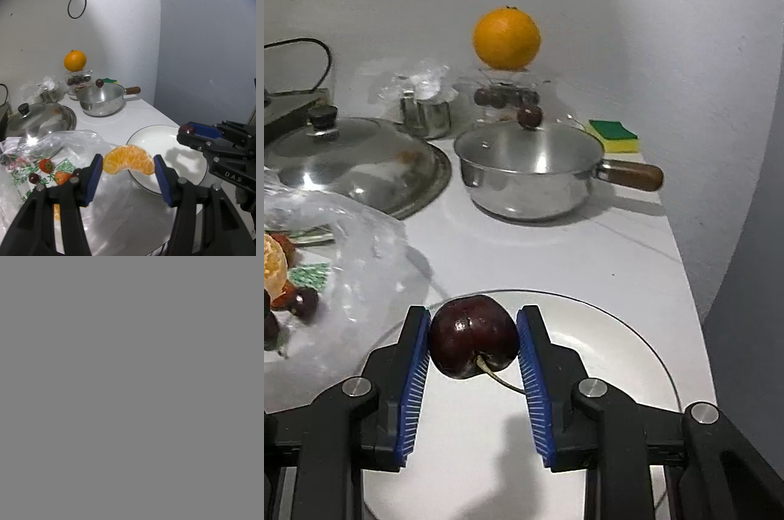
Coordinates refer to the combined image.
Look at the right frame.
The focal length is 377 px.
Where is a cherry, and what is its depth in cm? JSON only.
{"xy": [474, 336], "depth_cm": 10.7}
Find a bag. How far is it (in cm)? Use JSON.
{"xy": [367, 239], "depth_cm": 29.1}
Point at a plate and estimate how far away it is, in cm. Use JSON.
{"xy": [630, 348], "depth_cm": 21.1}
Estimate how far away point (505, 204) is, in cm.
37.7
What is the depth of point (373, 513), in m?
0.126
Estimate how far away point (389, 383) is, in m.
0.082
